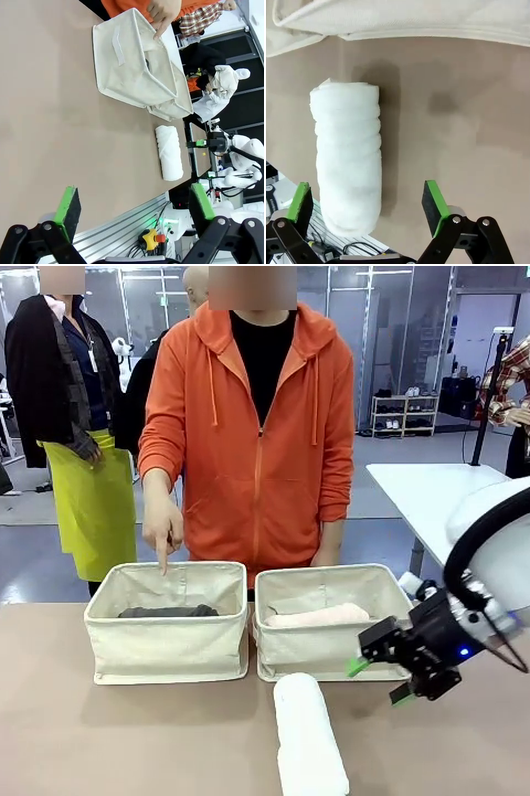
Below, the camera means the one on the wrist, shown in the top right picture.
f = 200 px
What's the depth to the white towel near (348, 170) (millimetres)? Format: JSON

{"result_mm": 221}

How far should the jaws open to grab the white towel near (348, 170) (millimetres)? Format: JSON

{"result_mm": 79}

